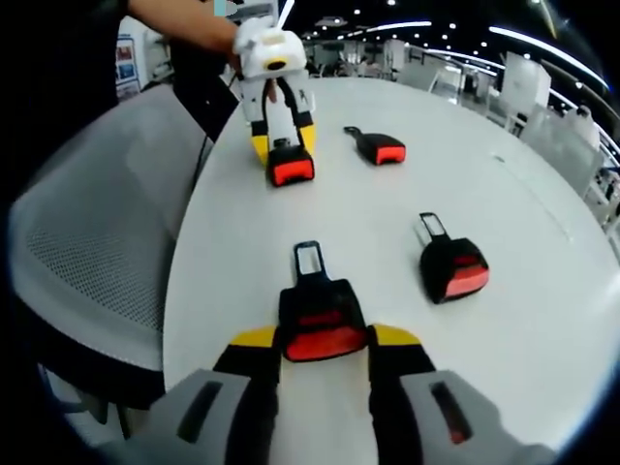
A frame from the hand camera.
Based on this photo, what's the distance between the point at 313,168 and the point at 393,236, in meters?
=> 0.119
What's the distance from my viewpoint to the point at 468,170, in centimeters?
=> 25.9
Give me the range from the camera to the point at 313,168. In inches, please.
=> 8.9
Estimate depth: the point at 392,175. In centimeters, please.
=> 24.2
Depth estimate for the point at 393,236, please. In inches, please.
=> 7.0
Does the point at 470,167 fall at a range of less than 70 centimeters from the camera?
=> Yes
